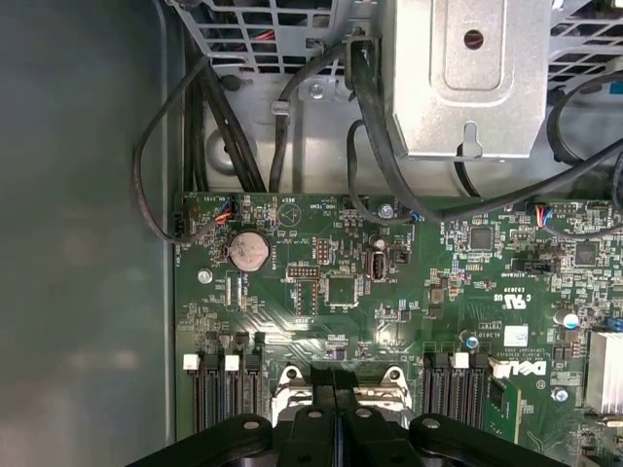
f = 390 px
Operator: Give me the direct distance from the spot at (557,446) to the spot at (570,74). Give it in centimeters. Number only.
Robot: 20
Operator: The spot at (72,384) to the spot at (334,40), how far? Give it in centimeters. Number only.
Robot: 16
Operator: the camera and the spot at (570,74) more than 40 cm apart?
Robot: Nope.
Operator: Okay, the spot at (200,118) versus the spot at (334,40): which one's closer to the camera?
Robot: spot at (334,40)
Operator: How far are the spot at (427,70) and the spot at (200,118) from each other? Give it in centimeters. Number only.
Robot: 14
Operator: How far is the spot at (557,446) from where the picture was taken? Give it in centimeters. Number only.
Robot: 22
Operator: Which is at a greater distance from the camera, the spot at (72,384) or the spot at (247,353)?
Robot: spot at (247,353)
